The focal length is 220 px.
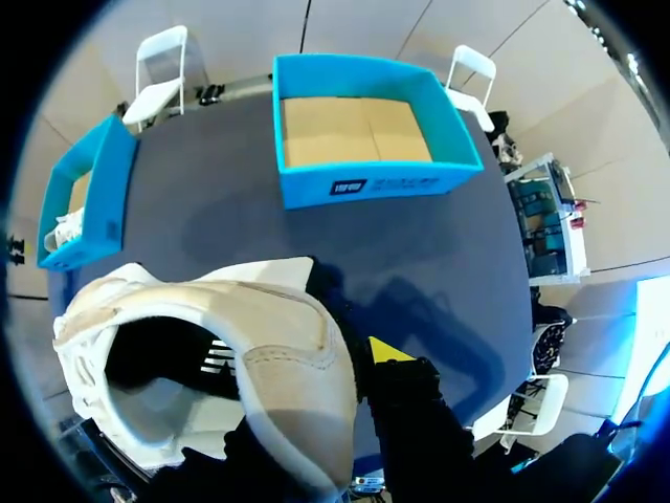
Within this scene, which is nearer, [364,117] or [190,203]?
[190,203]

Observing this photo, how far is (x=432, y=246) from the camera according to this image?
0.456m

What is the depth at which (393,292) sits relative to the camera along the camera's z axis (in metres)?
0.420

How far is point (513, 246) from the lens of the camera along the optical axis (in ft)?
1.755

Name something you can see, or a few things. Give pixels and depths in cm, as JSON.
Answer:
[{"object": "box", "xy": [367, 182], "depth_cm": 34.4}]

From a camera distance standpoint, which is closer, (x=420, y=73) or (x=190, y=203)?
(x=190, y=203)

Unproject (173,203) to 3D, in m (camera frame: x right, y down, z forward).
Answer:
(-0.362, -0.111, 0.335)

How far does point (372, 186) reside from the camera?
0.362 meters

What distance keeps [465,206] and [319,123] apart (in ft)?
1.335

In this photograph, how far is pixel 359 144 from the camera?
0.442m

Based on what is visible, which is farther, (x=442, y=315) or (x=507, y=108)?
(x=507, y=108)

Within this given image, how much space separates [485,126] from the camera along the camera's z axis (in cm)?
109.6

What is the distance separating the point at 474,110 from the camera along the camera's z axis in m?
1.109

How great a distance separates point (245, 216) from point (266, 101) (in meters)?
0.306

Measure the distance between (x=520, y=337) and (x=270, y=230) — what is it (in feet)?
2.492

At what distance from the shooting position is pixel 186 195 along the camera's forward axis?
0.345 meters

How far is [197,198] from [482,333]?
0.721 metres

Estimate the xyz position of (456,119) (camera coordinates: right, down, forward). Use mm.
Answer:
(232, -298, 368)
